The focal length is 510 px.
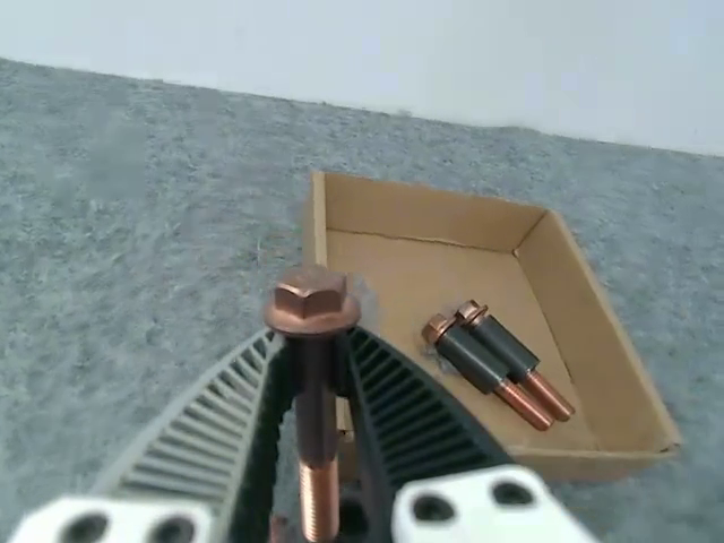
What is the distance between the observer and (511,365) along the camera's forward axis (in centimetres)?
23.6

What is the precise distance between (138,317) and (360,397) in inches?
6.10

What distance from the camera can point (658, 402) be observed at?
0.22 m

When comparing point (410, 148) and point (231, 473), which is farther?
point (410, 148)

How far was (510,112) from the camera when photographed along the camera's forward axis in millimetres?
436

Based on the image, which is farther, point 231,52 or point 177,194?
point 231,52

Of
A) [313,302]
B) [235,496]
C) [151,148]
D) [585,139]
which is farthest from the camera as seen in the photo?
[585,139]

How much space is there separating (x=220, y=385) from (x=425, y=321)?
162mm

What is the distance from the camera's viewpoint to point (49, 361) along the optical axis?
7.83 inches

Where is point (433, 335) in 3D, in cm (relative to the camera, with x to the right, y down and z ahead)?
(3.3, 2.8, 23.7)

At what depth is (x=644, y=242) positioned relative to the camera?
38.2 centimetres

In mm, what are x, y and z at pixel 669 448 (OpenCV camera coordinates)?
(126, 71, 210)

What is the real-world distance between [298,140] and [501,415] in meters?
0.20

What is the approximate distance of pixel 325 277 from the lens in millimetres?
112

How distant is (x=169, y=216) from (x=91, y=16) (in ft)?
0.56

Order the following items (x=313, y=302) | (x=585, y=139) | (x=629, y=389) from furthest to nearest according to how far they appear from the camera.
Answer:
(x=585, y=139), (x=629, y=389), (x=313, y=302)

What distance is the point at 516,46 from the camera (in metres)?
0.39

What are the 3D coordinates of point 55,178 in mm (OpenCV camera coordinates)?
(-156, -49, 261)

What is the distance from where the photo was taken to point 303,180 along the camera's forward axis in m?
0.30

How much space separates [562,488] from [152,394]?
0.17 metres

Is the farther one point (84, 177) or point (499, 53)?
point (499, 53)

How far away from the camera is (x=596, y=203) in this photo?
402 mm

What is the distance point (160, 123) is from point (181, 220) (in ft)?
0.27
